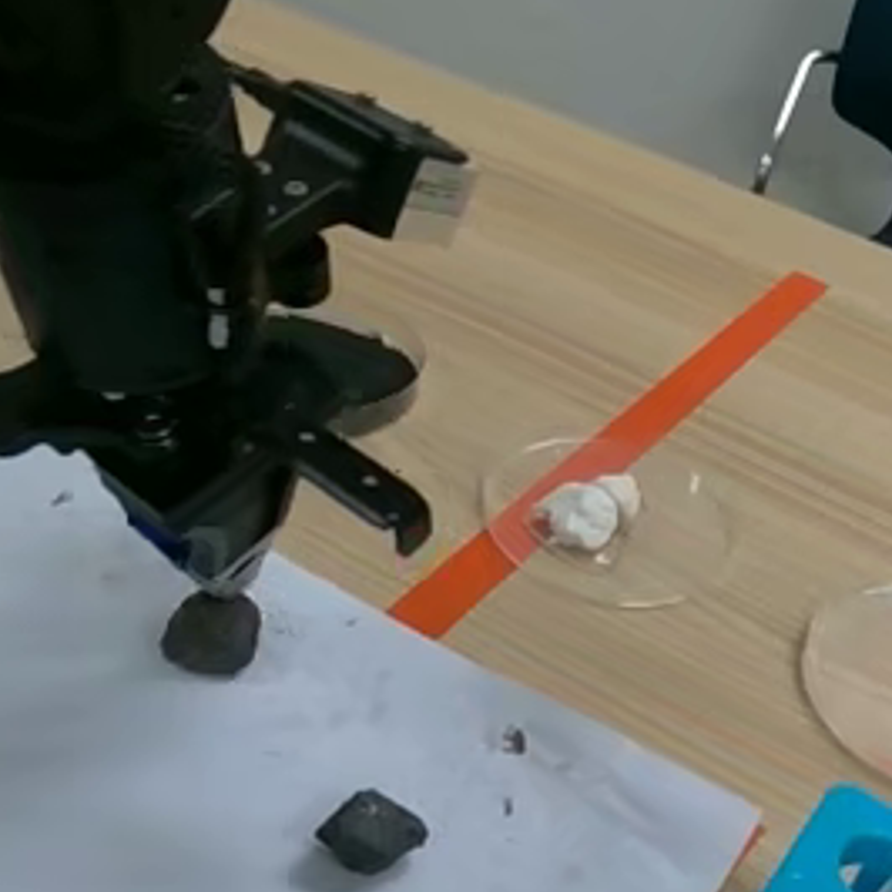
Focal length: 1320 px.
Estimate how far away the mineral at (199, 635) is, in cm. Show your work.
Physical size ≈ 2.7 cm
Edges: (162, 635), (256, 635)
Size in the image = 256 − 162 = 94 px
Depth = focal length × physical size ÷ size in the image = 1320 × 2.7 ÷ 94 = 37.9 cm
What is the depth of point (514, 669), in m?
0.412
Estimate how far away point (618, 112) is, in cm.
134.7
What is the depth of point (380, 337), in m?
0.540
